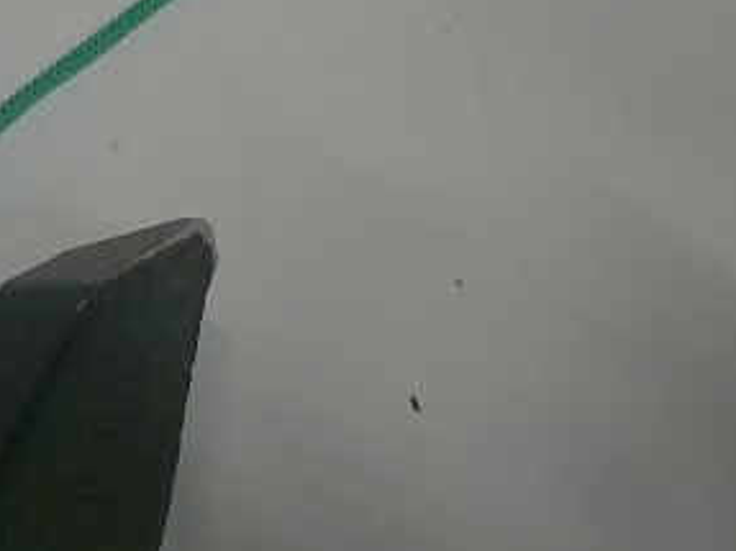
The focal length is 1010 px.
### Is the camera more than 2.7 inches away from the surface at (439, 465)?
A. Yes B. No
A

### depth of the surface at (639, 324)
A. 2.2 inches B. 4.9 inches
B

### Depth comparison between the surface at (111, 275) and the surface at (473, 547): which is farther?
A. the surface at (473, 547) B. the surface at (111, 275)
A

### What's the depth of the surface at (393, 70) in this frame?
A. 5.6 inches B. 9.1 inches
A

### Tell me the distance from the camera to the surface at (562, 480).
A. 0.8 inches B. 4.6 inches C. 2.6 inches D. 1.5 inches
B

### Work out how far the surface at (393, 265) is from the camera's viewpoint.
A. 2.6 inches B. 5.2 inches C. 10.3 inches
B

